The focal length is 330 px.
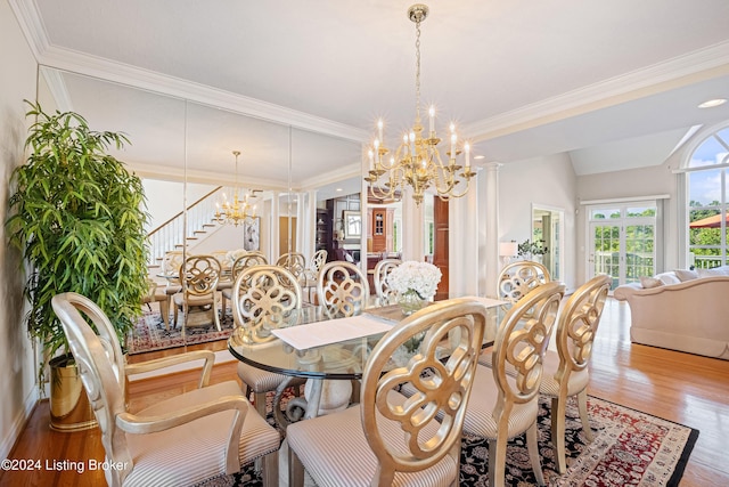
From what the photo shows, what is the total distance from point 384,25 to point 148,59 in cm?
185

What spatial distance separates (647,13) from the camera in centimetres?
205

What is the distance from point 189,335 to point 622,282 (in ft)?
29.2

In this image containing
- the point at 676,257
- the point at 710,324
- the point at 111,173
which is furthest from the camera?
the point at 676,257

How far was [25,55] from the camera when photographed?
7.04 ft

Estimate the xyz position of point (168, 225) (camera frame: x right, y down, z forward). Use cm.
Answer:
(-181, -17, 307)

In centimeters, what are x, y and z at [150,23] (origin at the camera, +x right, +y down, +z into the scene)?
(-137, -141, 214)

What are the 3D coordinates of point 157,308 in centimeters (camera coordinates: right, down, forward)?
(-194, 61, 314)

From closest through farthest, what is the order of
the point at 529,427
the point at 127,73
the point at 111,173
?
the point at 529,427 < the point at 111,173 < the point at 127,73

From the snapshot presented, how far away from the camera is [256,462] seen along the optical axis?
5.31ft

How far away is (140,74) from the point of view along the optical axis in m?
2.75

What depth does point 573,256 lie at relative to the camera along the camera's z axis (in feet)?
27.2

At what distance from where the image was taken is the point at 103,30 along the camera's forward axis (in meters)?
2.22

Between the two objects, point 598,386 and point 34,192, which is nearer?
point 34,192

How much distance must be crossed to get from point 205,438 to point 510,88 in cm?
338

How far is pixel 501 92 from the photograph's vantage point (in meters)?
3.13

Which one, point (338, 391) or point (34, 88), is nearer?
point (338, 391)

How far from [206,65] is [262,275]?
5.75ft

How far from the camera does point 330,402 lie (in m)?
1.78

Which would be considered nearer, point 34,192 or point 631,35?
point 34,192

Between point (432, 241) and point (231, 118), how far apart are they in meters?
4.80

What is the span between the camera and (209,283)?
338cm

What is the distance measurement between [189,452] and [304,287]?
9.66ft
